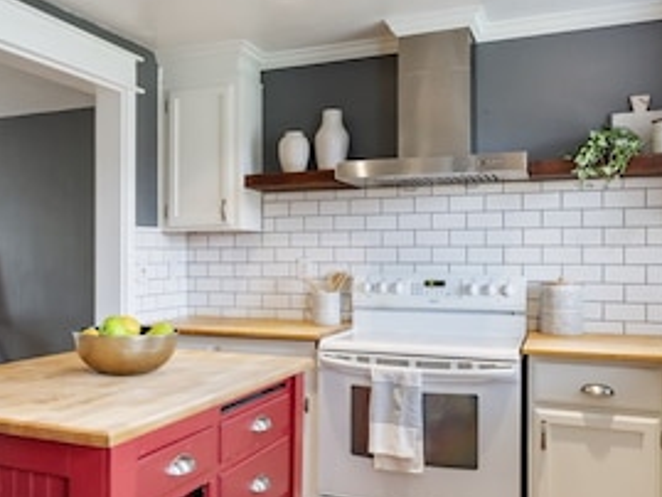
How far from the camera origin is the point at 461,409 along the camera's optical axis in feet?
9.83

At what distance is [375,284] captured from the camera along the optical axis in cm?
369

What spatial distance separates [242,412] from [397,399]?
113 centimetres

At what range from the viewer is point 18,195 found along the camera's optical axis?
17.3ft

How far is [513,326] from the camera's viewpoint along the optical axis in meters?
3.51

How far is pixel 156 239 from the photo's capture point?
3.80 metres

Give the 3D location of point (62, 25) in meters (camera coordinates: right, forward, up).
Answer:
(-1.11, 2.98, 0.93)

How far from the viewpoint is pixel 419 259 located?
3.76m

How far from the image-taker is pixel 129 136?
11.6 feet

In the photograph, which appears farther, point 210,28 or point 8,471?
point 210,28

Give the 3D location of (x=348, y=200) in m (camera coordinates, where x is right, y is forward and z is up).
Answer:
(0.06, 3.87, 0.24)

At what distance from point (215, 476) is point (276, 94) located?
8.32 ft

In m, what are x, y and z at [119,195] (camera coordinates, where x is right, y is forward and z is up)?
(-1.01, 3.46, 0.25)

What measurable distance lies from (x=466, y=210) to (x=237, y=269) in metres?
1.20

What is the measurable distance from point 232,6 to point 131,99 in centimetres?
76

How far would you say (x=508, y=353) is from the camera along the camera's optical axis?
9.71ft

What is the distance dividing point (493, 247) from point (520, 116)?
0.60 meters

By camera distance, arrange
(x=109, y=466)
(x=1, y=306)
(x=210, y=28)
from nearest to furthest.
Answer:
(x=109, y=466) < (x=210, y=28) < (x=1, y=306)

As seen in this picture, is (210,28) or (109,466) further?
(210,28)

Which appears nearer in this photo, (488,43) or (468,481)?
(468,481)

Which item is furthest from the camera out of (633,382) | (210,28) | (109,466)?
(210,28)

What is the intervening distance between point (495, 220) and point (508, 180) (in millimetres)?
187

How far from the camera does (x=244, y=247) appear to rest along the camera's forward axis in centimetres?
402
